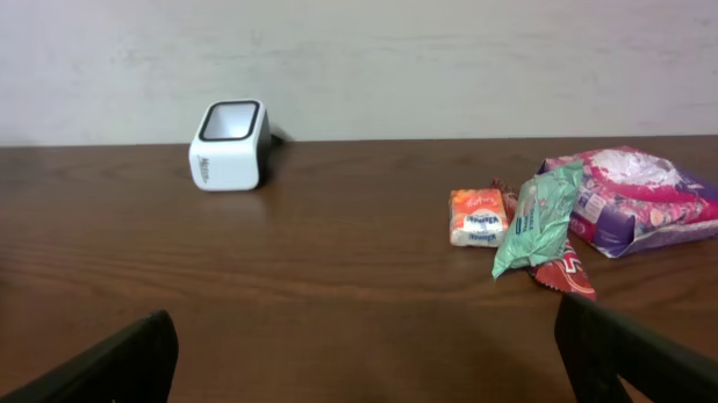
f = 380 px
(1) How far is the spot at pixel (83,389) from me, looking through this camera?
Solution: 6.2 centimetres.
(2) The spot at pixel (515,257) to the spot at pixel (223,180), how far?
Solution: My estimate is 35.3 centimetres.
(3) How far off is the spot at pixel (58,208) from the spot at pixel (462,383)?
Solution: Close to 52.0 centimetres.
(4) What's the distance from my viewpoint to the spot at pixel (58,208)?
Solution: I'd say 47.7 centimetres.
(5) What is the depth value of the spot at pixel (223,180)?
Solution: Maybe 48.1 centimetres.
(6) how far away is the spot at pixel (449,316) from the camera in this shot
Solution: Maybe 30.5 centimetres.
